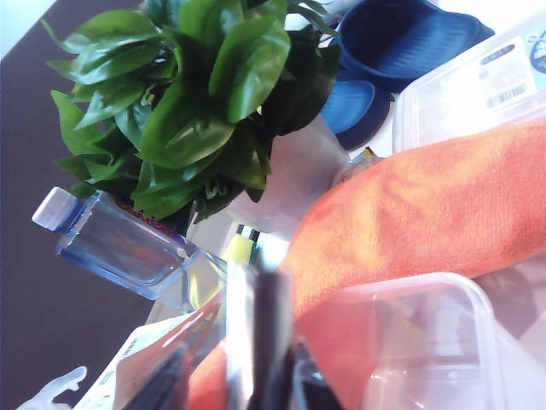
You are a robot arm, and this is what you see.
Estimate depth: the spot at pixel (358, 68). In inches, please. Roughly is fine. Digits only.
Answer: 17
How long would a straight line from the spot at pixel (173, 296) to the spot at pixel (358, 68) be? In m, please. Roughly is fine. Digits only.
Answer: 0.31
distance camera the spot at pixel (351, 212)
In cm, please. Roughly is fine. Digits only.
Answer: 24
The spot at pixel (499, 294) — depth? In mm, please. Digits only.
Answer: 249
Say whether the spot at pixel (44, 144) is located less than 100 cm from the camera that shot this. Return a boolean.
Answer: True
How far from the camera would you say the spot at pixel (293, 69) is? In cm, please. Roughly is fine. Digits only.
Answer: 26
